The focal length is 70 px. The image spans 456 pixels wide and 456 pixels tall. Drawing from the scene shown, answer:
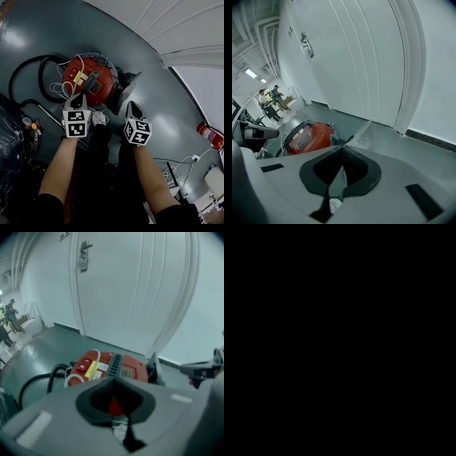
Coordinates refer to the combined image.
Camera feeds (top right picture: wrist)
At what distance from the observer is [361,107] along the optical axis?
65.7 cm

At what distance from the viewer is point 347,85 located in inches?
23.44

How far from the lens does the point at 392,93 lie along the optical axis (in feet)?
1.246

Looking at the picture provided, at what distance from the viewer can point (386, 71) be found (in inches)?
12.76

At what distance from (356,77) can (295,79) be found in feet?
6.468

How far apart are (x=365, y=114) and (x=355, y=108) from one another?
0.121 meters

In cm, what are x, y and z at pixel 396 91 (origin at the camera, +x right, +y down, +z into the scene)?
(33.3, -13.2, 35.7)

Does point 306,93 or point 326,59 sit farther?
point 306,93

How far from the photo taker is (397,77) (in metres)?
0.303

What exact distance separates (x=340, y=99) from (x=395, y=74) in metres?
0.607

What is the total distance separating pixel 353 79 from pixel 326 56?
0.322m

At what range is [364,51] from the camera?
1.043 feet

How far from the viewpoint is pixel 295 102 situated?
2230mm

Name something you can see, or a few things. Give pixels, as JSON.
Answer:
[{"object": "inlet", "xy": [363, 133]}]

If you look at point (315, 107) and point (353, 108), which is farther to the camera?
point (315, 107)

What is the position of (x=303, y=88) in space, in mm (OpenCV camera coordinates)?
(-1043, -621, 1539)

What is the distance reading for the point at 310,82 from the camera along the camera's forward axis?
1070mm
